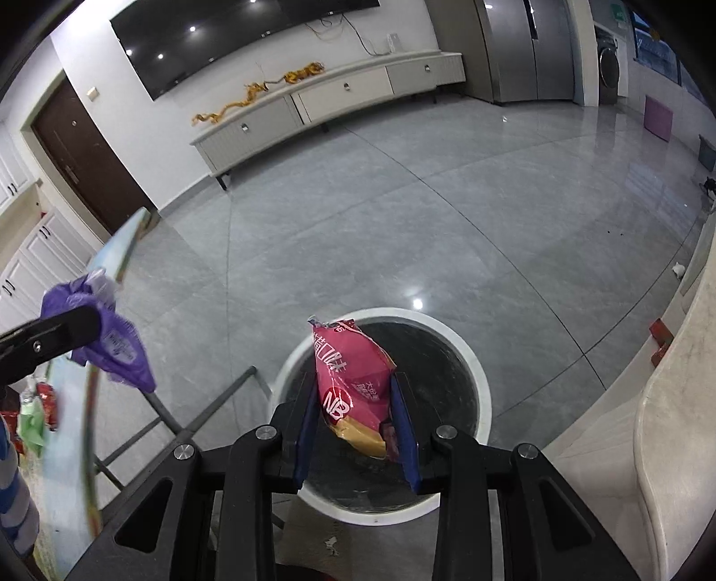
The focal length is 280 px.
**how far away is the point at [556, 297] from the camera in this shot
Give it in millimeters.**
Looks like 556 millimeters.

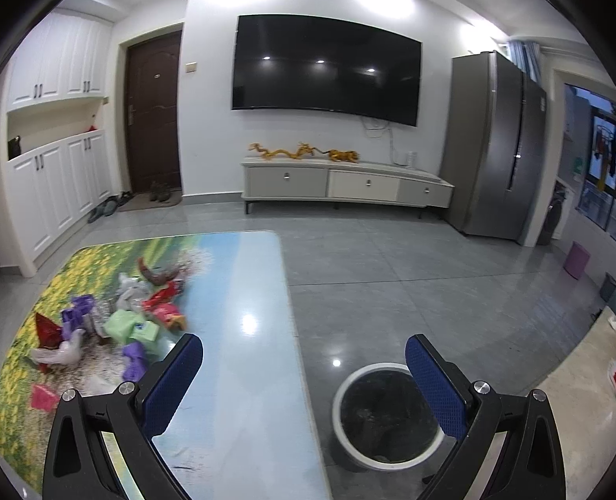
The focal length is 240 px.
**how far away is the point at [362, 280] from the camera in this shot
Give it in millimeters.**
Looks like 1205 millimeters.

